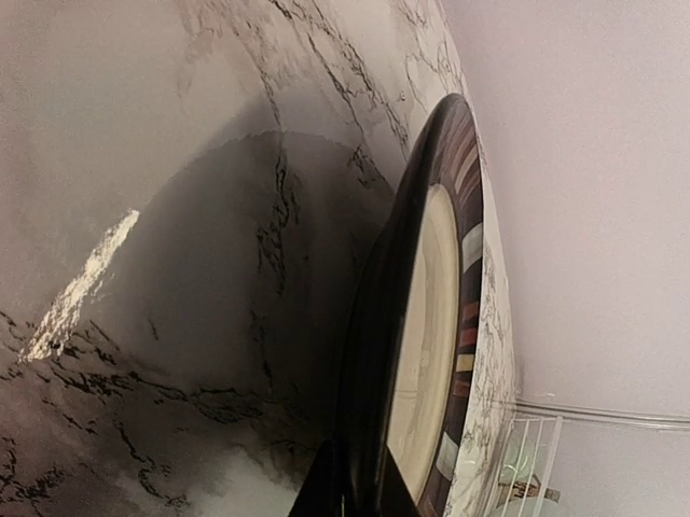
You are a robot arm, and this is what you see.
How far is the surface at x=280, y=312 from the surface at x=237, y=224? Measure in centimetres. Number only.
3.3

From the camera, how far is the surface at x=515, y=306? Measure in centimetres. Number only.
57.3

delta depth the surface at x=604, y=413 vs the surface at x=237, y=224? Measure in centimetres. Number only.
68.0

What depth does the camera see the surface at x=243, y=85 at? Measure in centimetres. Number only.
9.4

